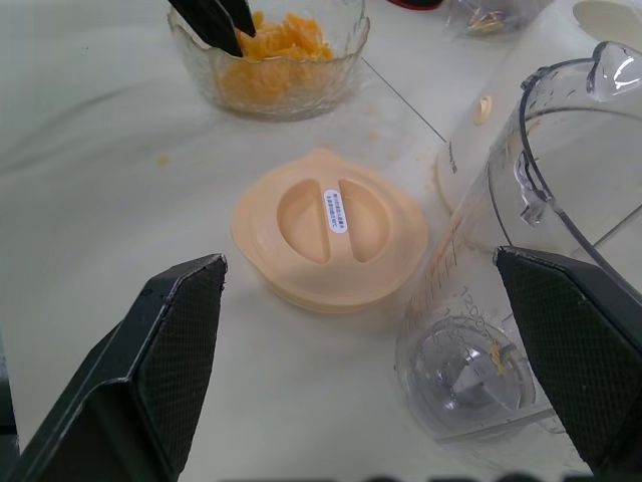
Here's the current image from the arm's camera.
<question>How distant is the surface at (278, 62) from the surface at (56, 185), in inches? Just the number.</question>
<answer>7.8</answer>
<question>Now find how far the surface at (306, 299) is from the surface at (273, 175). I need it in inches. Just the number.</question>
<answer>4.3</answer>
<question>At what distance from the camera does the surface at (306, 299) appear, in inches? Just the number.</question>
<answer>10.0</answer>
